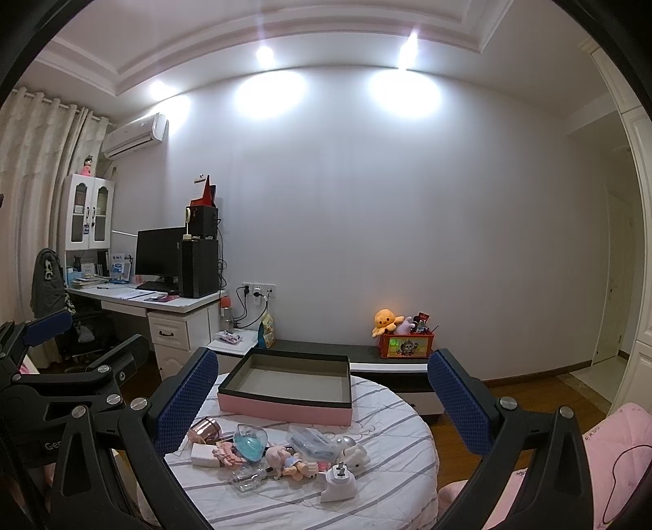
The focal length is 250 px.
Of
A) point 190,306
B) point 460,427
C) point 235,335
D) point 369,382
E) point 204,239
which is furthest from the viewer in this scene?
point 235,335

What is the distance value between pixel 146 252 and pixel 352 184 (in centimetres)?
158.2

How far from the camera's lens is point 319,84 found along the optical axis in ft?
4.868

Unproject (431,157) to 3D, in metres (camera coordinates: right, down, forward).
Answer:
(0.766, -0.836, 1.467)

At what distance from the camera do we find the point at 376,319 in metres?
1.479

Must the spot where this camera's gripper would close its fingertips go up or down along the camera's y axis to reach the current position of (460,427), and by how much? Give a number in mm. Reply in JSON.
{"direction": "down", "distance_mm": 21}

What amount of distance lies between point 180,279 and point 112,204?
1465 mm

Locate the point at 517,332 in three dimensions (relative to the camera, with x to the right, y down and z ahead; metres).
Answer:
(1.567, 0.423, 1.511)

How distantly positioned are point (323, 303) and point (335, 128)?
47.52 inches

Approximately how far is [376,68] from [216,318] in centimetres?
221.8

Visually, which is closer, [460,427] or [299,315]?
[460,427]

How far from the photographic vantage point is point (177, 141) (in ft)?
5.362

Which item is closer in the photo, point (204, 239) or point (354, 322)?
point (204, 239)

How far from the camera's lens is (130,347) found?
0.353 ft

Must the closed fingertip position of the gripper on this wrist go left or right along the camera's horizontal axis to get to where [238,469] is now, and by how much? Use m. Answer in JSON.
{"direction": "left", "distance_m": 0.125}

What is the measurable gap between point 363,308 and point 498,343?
44.78 inches

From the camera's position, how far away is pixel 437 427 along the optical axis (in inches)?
47.79

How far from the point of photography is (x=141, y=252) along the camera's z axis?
158.2 cm

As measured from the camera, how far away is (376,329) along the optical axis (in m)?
1.494

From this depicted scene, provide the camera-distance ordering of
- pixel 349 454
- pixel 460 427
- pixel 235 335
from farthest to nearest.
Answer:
1. pixel 235 335
2. pixel 349 454
3. pixel 460 427

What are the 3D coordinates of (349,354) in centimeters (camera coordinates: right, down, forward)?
(17.5, 45.9, 147.7)

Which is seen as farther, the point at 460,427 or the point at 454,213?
the point at 454,213

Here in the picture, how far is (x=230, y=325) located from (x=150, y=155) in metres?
1.702

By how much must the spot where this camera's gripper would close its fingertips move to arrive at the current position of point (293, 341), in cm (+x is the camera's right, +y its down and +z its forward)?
(-18.5, 38.8, 153.9)

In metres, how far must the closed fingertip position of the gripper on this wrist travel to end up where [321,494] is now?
0.285

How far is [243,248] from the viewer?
1.649 metres

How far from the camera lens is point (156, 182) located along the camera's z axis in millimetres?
1687
